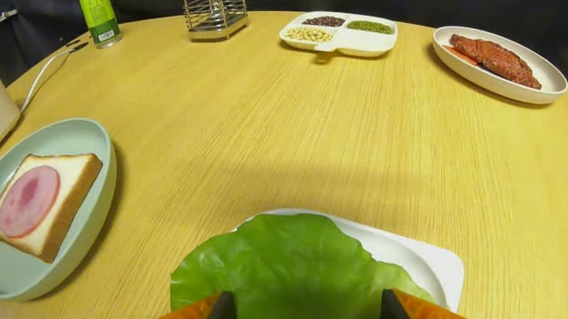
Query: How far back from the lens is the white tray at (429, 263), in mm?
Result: 149 millimeters
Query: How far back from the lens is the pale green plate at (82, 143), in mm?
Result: 257 millimeters
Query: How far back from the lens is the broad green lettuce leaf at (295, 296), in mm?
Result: 128 millimeters
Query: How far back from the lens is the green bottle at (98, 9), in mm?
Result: 462 millimeters
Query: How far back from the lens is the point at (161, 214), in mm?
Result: 206 millimeters
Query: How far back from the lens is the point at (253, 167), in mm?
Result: 235 millimeters
